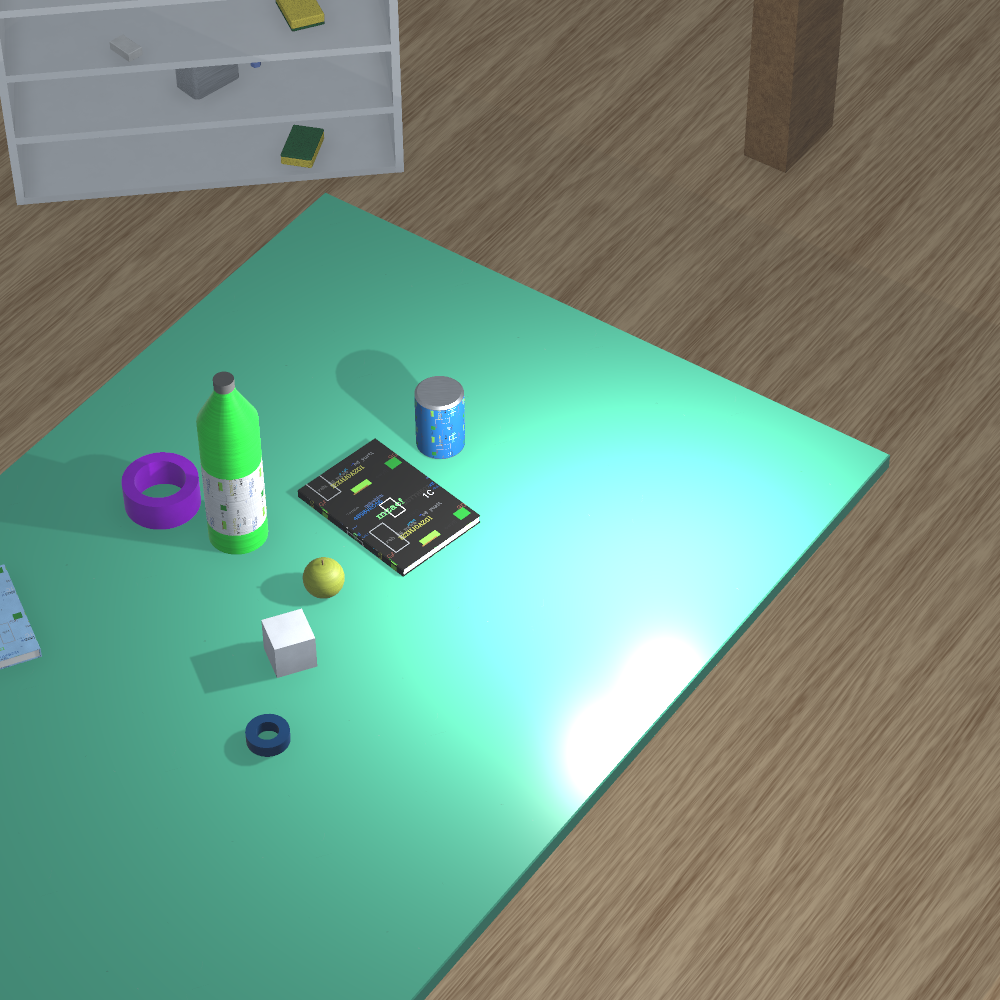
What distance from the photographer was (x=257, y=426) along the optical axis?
14.294 feet

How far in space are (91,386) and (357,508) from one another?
1.459m

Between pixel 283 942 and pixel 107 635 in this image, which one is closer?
pixel 283 942

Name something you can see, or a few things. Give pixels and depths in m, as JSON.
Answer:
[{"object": "book", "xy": [389, 507], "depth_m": 4.540}, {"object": "bottle", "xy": [232, 469], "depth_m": 4.370}]

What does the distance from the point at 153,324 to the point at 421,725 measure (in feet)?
6.313

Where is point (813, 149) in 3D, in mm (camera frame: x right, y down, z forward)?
(645, -722, 6345)

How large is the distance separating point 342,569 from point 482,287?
67.9 cm

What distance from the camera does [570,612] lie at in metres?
4.411

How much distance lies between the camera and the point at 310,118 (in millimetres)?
6175

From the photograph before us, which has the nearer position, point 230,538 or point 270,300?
point 230,538

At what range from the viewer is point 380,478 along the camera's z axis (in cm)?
458.2

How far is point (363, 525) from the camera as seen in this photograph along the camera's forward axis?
451.5 cm

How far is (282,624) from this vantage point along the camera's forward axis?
4318 mm

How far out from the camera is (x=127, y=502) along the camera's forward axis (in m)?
4.526

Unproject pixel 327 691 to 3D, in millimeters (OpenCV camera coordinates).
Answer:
(-241, 268, 4310)

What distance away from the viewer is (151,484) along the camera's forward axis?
4591mm

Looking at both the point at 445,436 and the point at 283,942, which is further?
the point at 445,436

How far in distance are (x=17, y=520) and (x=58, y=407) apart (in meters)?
1.300
